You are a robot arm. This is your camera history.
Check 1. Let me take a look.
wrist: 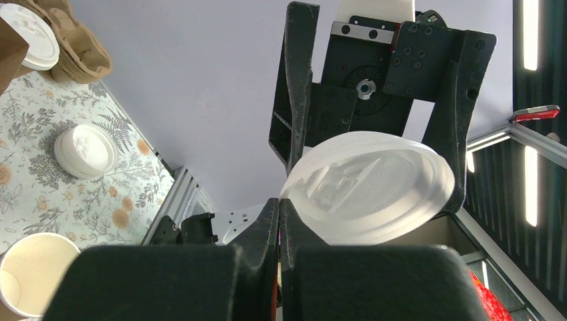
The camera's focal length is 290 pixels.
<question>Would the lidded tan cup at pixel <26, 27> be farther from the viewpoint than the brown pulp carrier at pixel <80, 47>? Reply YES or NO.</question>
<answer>NO.</answer>
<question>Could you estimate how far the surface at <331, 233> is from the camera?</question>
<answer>176 mm.</answer>
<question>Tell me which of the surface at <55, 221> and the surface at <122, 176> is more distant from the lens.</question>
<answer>The surface at <122, 176>.</answer>
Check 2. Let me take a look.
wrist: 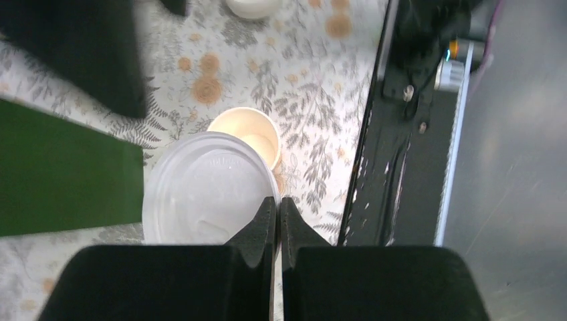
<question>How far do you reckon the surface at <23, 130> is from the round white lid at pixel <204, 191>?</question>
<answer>187 mm.</answer>
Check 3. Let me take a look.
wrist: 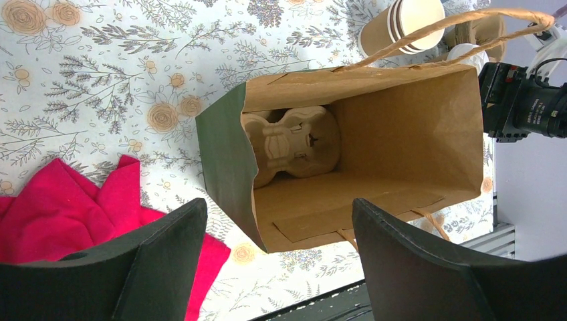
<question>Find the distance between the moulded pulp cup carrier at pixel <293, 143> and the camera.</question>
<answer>429 mm.</answer>
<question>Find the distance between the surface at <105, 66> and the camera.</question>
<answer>363 mm.</answer>
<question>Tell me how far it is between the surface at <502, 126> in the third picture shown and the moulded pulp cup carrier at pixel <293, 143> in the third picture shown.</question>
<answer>279 mm.</answer>
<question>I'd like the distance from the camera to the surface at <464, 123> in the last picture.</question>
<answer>260 mm.</answer>
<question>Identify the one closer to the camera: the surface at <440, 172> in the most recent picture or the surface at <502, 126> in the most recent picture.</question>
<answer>The surface at <440, 172> in the most recent picture.</answer>
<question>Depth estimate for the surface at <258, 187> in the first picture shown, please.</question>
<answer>916 mm.</answer>
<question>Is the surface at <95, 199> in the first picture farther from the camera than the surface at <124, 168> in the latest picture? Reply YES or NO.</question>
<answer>YES.</answer>
